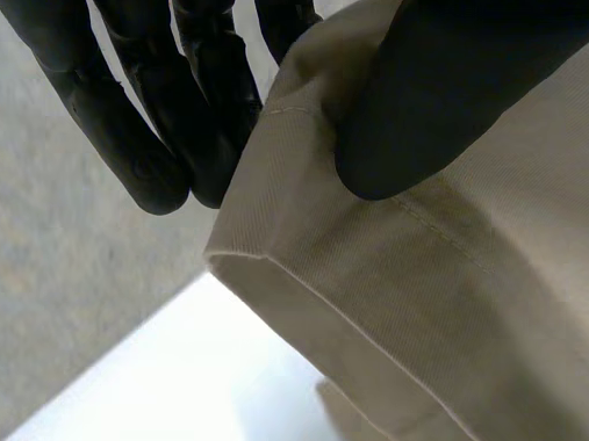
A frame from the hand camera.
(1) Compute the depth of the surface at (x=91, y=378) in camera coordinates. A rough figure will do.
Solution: About 54 cm from the camera.
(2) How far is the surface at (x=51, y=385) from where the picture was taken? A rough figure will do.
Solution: 58 cm, roughly.
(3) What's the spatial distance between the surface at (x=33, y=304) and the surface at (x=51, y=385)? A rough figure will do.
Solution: About 12 cm apart.
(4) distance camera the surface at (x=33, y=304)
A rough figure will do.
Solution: The depth is 54 cm.
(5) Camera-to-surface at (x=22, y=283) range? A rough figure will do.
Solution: Close to 53 cm.
